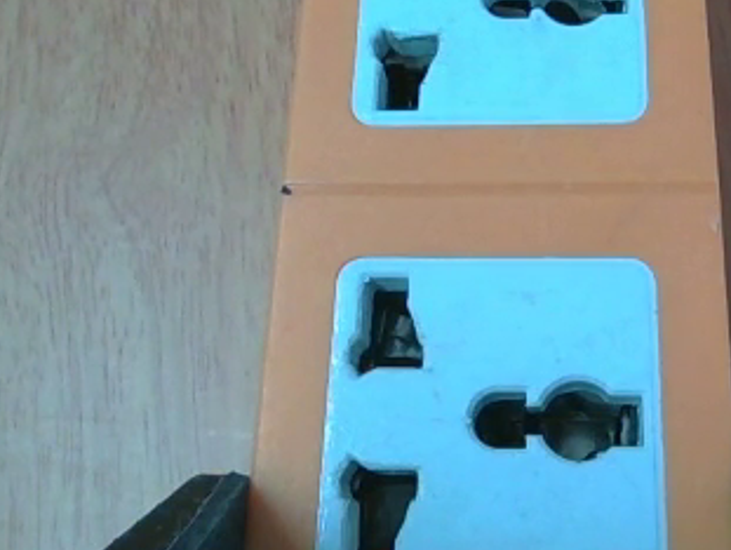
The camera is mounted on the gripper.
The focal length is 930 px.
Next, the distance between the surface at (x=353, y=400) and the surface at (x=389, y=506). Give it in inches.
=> 0.4 in
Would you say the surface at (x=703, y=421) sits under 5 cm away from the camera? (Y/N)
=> N
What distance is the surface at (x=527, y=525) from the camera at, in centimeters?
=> 8.5 cm
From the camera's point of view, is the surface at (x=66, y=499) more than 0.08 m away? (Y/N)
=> Y
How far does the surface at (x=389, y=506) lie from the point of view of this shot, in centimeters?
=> 9.2 cm
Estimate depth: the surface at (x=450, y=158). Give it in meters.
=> 0.098 m
